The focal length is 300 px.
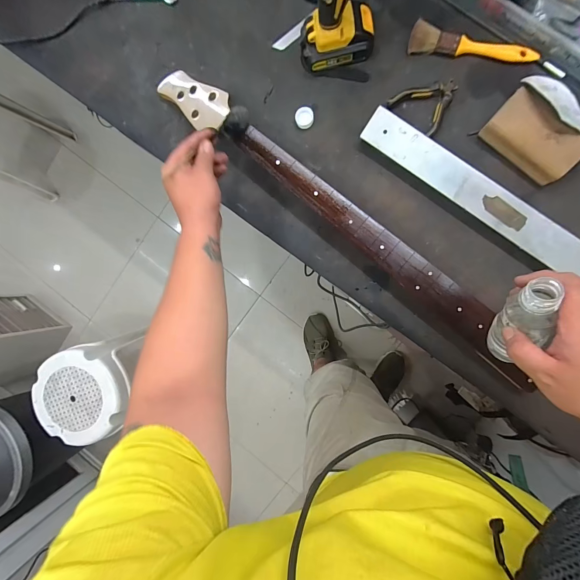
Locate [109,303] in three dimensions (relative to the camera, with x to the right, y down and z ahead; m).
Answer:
(-0.865, 0.072, 1.414)

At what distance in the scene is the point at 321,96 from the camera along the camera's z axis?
20.86 inches

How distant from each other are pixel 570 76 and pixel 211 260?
0.603 meters

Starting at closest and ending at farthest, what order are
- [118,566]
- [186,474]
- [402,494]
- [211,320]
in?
[118,566]
[186,474]
[402,494]
[211,320]

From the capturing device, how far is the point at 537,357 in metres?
0.283

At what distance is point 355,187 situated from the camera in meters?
0.516

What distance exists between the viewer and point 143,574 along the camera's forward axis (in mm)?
158

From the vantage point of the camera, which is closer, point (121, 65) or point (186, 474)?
point (186, 474)

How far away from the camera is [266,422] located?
1.293 meters

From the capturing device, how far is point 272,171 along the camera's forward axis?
0.496 meters

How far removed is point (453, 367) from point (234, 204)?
48.3 centimetres

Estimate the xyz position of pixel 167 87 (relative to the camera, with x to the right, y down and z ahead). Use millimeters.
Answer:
(-216, -355, 540)

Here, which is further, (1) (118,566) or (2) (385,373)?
(2) (385,373)

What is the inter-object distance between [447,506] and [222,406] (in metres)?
0.247

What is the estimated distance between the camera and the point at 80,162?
133.5 cm

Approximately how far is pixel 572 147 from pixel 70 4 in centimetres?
89.4

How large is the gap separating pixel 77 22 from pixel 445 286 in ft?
2.685

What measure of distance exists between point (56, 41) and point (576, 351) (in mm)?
928

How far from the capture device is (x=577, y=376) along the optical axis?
0.857ft

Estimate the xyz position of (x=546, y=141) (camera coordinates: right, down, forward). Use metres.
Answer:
(0.363, -0.209, 0.433)

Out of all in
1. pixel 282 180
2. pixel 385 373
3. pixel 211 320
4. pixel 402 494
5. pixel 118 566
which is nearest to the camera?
pixel 118 566

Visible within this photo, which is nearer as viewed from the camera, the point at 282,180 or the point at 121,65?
the point at 282,180

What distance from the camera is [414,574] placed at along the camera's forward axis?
0.635ft
